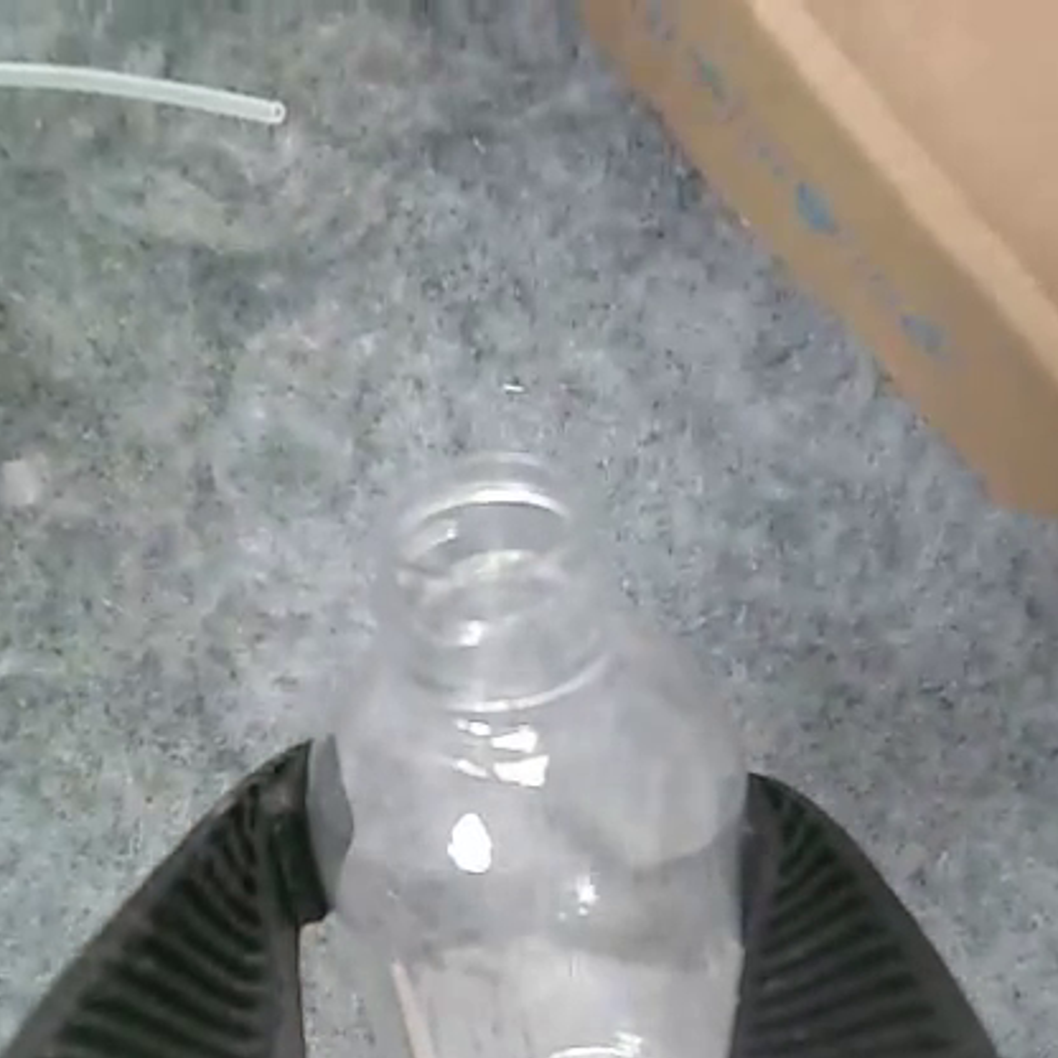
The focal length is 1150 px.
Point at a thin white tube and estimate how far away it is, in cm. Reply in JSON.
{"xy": [169, 90], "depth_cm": 17.9}
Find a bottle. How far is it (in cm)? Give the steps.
Location: (530, 782)
Endpoints: (316, 838), (738, 838)
Apparent span = 738 − 316 = 422 px
Actual span ≈ 4.5 cm
Depth = focal length × actual span ÷ apparent span = 1150 × 4.5 ÷ 422 = 12.3 cm
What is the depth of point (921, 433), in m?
0.195
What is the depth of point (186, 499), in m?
0.188
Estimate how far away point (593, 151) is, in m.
0.185
